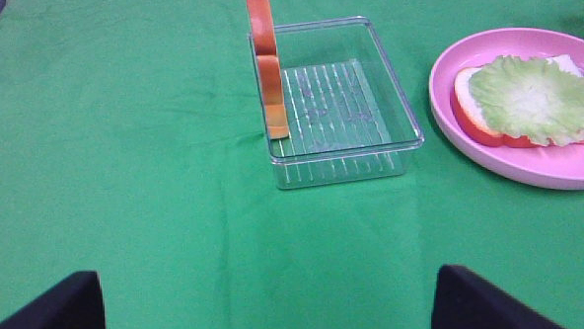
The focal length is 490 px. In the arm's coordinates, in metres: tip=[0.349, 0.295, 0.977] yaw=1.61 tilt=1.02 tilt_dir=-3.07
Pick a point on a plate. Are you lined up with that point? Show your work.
Plate: at (551, 166)
Going straight down, the gripper lands: below the picture
Gap right in the picture: about 0.249 m
Gap up in the picture: about 0.225 m
Picture right, in the arm's axes = (cos(yaw), sin(yaw)) = (cos(1.61), sin(1.61)) = (-0.039, 0.999)
Picture up, in the arm's axes = (-sin(yaw), cos(yaw)) = (-0.999, -0.039)
Move = gap right * picture right + gap up * picture up = 0.249 * (-0.039, 0.999) + 0.225 * (-0.999, -0.039) = (-0.234, 0.240) m
Target = tip + move = (0.349, 0.295) + (-0.234, 0.240) = (0.115, 0.535) m
Distance to move = sqrt((-0.234)^2 + 0.240^2) = 0.335 m
Lined up (within 0.02 m)? 0.335 >= 0.02, so no
